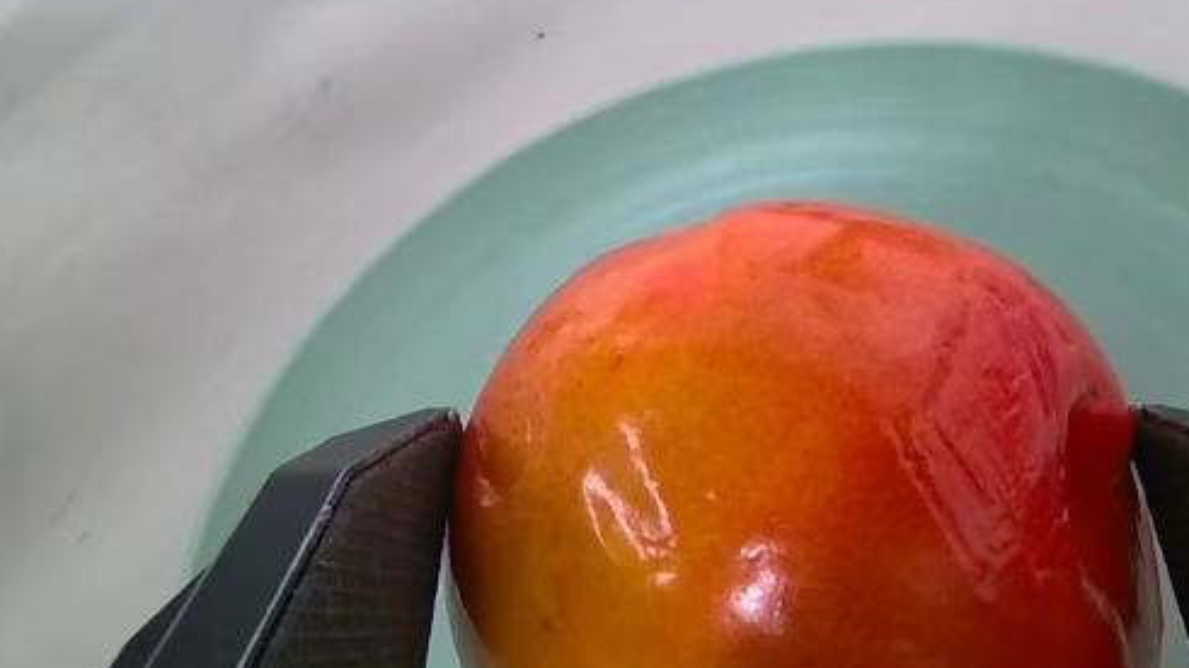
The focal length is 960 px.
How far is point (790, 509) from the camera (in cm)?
7.5
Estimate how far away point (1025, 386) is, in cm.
8.5
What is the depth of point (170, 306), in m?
0.248
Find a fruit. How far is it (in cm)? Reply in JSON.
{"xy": [802, 548], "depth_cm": 7.4}
